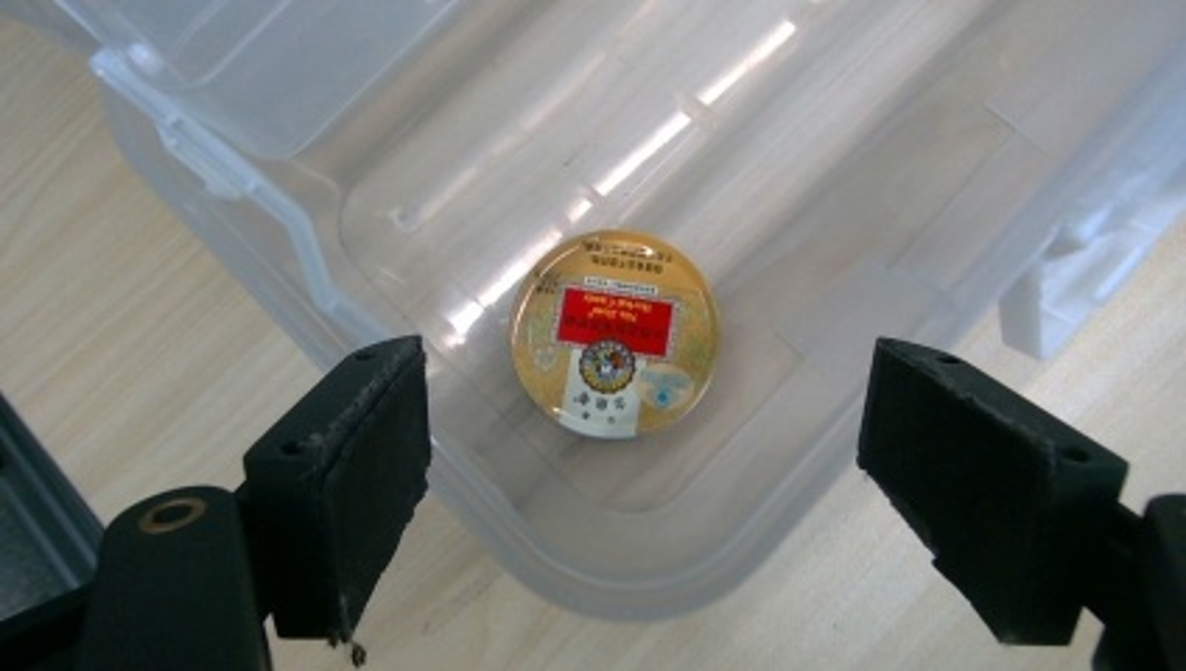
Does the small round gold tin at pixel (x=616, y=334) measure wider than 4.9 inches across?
No
